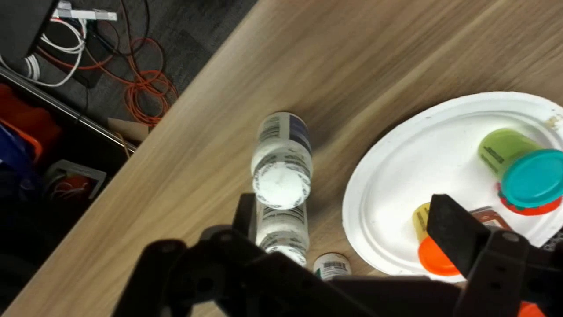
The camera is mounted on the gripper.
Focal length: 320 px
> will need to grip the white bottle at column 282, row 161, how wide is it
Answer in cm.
Approximately 4.3 cm.
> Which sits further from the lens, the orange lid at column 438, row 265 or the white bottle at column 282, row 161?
The farther one is the orange lid.
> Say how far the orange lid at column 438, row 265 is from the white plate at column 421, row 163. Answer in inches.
The distance is about 3.8 in.
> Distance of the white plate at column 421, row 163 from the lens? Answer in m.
About 0.300 m from the camera.
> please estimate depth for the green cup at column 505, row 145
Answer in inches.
It's 10.3 in away.
